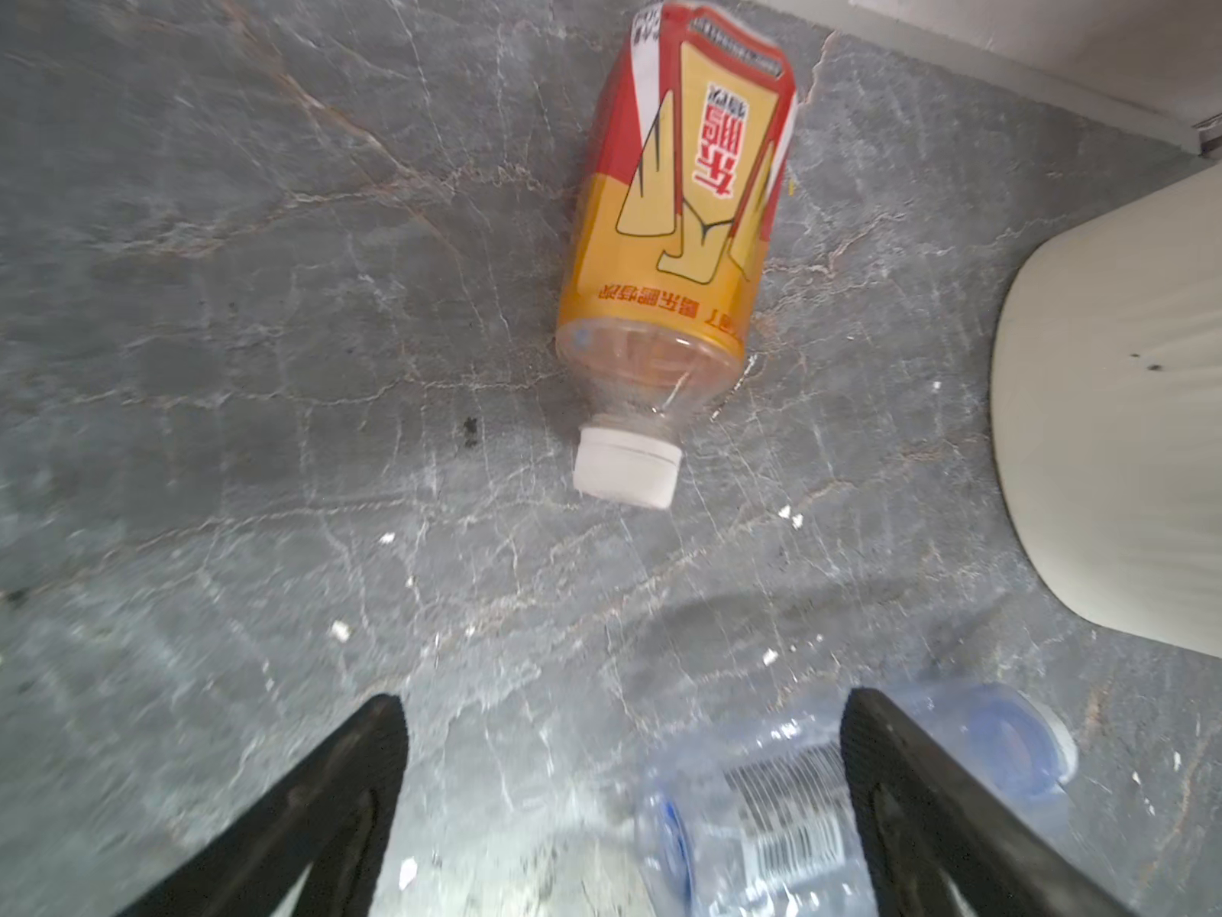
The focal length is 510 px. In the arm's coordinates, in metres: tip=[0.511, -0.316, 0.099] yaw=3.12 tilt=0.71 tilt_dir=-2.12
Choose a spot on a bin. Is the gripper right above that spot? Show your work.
Bin: pixel (1180, 444)
Spot straight below the gripper: (526, 633)
Gap right in the picture ≈ 0.237 m
Gap up in the picture ≈ 0.058 m
Picture right, in the arm's axes = (cos(yaw), sin(yaw)) = (cos(3.12), sin(3.12)) = (-1.000, 0.022)
Picture up, in the arm's axes = (-sin(yaw), cos(yaw)) = (-0.022, -1.000)
Move = gap right · picture right + gap up · picture up = 0.237 · (-1.000, 0.022) + 0.058 · (-0.022, -1.000) = (-0.238, -0.053) m
Target = tip + move = (0.511, -0.316) + (-0.238, -0.053) = (0.273, -0.369) m
Distance to move = √((-0.238)² + (-0.053)²) = 0.244 m
Lined up (within 0.02 m)? 0.244 ≥ 0.02, so no
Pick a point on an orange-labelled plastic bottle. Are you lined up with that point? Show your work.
Orange-labelled plastic bottle: pixel (676, 238)
Spot straight below the gripper: (526, 633)
Gap right in the picture ≈ 0.024 m
Gap up in the picture ≈ 0.104 m
Picture right, in the arm's axes = (cos(yaw), sin(yaw)) = (cos(3.12), sin(3.12)) = (-1.000, 0.022)
Picture up, in the arm's axes = (-sin(yaw), cos(yaw)) = (-0.022, -1.000)
Move = gap right · picture right + gap up · picture up = 0.024 · (-1.000, 0.022) + 0.104 · (-0.022, -1.000) = (-0.026, -0.103) m
Target = tip + move = (0.511, -0.316) + (-0.026, -0.103) = (0.485, -0.419) m
Distance to move = √((-0.026)² + (-0.103)²) = 0.106 m
Lined up (within 0.02 m)? 0.106 ≥ 0.02, so no
